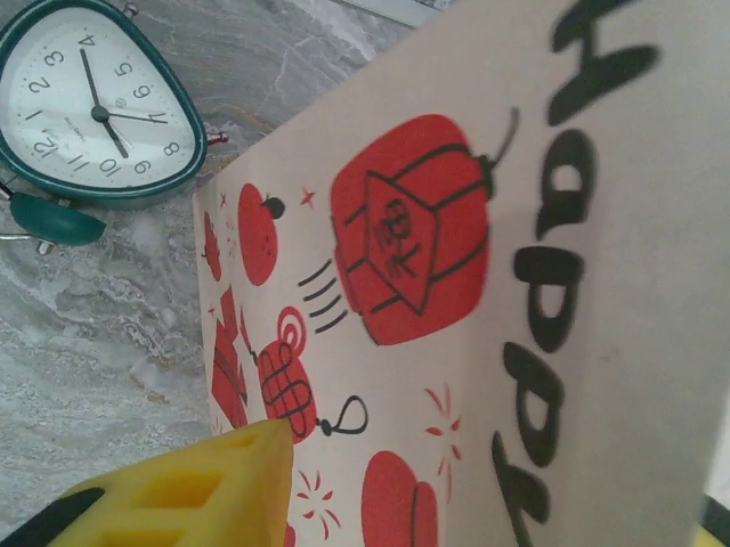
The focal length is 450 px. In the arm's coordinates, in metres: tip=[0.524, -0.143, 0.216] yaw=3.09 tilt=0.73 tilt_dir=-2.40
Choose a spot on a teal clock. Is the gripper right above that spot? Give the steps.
Teal clock: at (97, 103)
Where the gripper would land: (199, 348)
Offset right in the image ≈ -0.054 m
Offset up in the image ≈ 0.113 m
Image right, in the arm's axes = (cos(yaw), sin(yaw)) = (cos(3.09), sin(3.09)) = (-0.999, 0.052)
Image up, in the arm's axes = (-sin(yaw), cos(yaw)) = (-0.052, -0.999)
Move = offset right × image right + offset up × image up = -0.054 × (-0.999, 0.052) + 0.113 × (-0.052, -0.999) = (0.048, -0.116) m
Goal = tip + move = (0.524, -0.143) + (0.048, -0.116) = (0.572, -0.259) m
Distance to move = √(0.048² + (-0.116)²) = 0.126 m
Lined up (within 0.02 m)? 0.126 ≥ 0.02, so no
